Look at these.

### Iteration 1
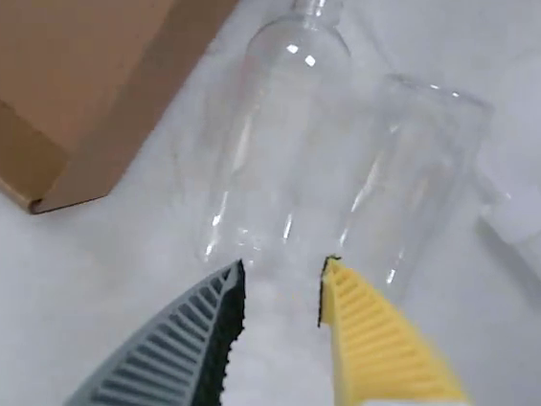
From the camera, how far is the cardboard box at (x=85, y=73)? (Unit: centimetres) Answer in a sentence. From the lens, the cardboard box at (x=85, y=73) is about 20.4 cm away.

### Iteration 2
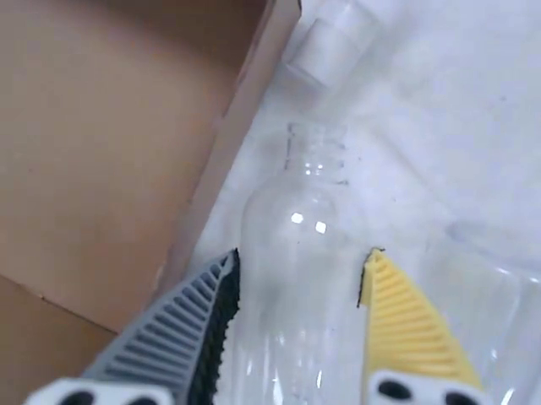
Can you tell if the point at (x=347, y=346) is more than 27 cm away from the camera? No
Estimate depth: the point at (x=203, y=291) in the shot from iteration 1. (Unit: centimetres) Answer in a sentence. The point at (x=203, y=291) in the shot from iteration 1 appears at a camera distance of 11.5 cm.
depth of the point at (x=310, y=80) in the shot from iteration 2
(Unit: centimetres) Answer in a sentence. The point at (x=310, y=80) in the shot from iteration 2 is at a depth of 13.0 cm.
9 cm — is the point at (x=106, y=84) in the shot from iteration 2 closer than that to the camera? No
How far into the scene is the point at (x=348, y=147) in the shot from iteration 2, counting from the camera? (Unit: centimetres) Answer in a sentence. Relative to the camera, the point at (x=348, y=147) in the shot from iteration 2 sits at a depth of 13.5 cm.
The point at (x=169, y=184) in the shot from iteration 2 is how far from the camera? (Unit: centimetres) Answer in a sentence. From the lens, the point at (x=169, y=184) in the shot from iteration 2 is about 14.9 cm away.
